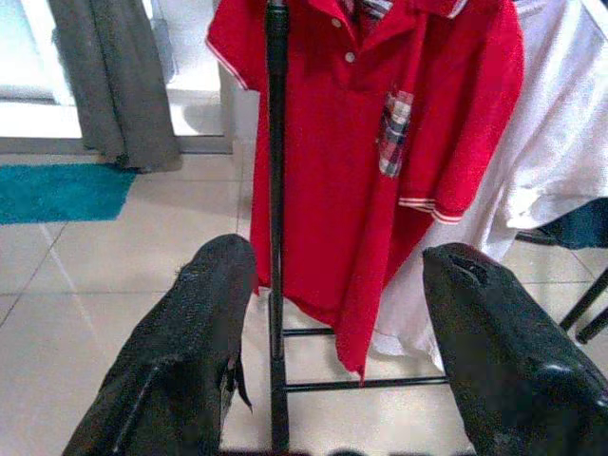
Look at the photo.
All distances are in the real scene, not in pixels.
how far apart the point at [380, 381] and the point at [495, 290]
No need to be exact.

About 83 centimetres.

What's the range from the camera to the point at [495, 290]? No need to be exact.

About 7 centimetres.

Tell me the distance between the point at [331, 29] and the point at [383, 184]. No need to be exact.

About 18 centimetres.

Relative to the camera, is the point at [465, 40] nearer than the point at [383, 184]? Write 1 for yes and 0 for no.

1

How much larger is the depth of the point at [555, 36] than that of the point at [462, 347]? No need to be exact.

About 29 centimetres.

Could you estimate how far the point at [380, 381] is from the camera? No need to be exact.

About 83 centimetres.

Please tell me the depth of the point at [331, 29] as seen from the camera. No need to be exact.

About 41 centimetres.

